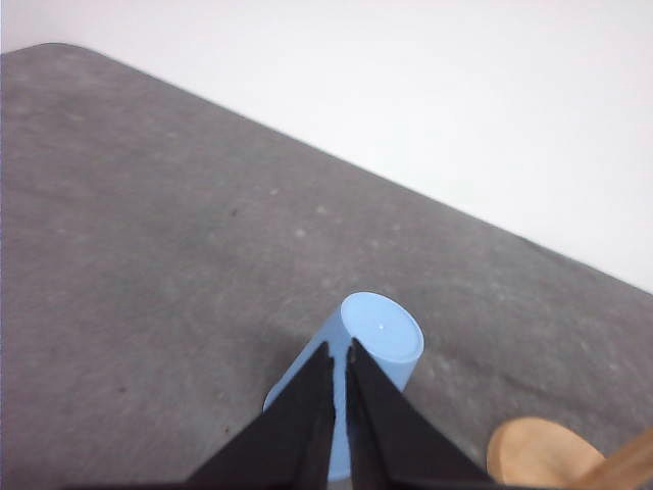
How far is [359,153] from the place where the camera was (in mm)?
768

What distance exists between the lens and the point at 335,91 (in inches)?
28.28

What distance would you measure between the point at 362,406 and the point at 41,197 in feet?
1.394

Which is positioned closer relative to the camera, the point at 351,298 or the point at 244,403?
the point at 351,298

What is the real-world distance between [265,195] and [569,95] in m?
0.481

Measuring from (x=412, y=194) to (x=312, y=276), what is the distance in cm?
35.0

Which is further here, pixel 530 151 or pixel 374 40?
pixel 530 151

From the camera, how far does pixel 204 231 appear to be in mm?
470

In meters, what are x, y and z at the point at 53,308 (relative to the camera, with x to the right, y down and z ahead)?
(-0.202, 0.046, 0.330)

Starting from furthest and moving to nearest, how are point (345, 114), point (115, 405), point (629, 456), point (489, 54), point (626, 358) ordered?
point (345, 114) → point (489, 54) → point (626, 358) → point (629, 456) → point (115, 405)

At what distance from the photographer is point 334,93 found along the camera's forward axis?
720 millimetres

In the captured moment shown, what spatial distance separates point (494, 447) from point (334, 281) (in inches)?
8.46

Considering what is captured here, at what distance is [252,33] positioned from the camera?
683mm

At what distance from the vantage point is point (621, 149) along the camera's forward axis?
735 mm

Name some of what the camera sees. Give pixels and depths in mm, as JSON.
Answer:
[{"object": "cup", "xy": [383, 325], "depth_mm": 290}]

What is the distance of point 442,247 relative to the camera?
0.664m

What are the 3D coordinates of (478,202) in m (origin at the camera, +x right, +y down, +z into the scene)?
(0.238, -0.072, 0.800)

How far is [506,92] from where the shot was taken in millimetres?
702
